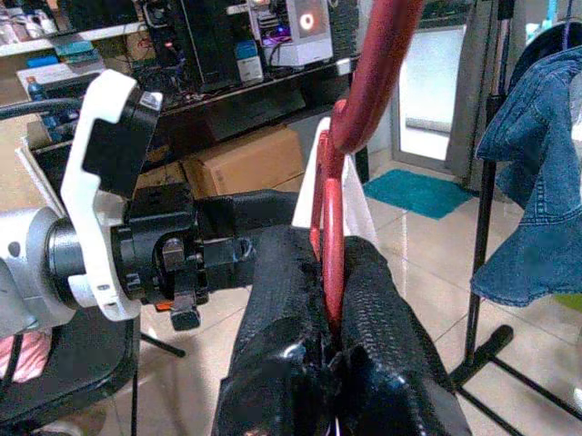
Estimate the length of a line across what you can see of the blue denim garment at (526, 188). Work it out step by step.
True span ≈ 31.5 cm
Edges: (526, 73), (526, 304)
Span in the image = 304 - 73 = 231 px
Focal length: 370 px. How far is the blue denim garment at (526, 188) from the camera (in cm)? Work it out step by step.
Distance from the camera = focal length · true span / span in the image = 370 · 31.5 / 231 = 50.5 cm
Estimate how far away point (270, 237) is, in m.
0.082
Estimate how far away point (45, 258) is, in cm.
16.9
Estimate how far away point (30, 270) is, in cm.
16.1
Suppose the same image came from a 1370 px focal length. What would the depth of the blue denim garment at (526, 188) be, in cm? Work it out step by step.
Distance from the camera = focal length · true span / span in the image = 1370 · 31.5 / 231 = 186.8 cm
